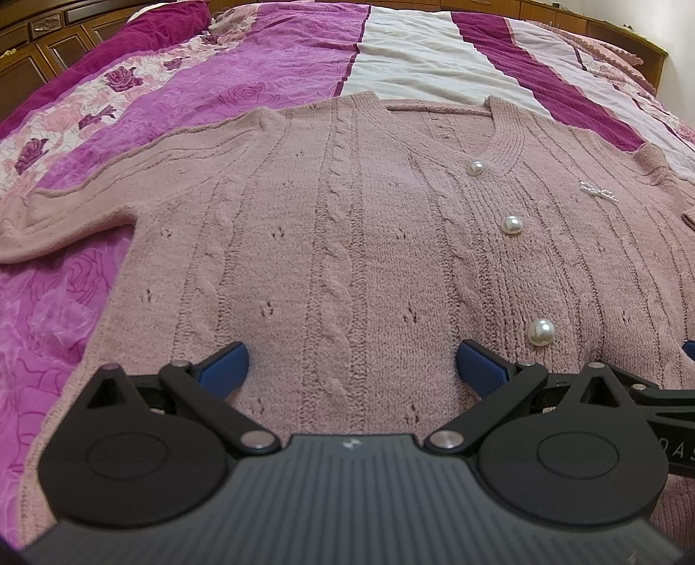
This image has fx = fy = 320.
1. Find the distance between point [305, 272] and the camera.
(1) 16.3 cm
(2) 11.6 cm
1
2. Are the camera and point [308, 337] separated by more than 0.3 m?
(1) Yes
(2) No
2
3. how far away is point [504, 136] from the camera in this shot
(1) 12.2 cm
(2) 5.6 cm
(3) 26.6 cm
3
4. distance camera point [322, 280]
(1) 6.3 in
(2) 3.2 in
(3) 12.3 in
1
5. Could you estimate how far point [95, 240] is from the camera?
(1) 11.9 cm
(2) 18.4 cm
2
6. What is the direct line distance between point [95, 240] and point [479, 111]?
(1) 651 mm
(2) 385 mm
2
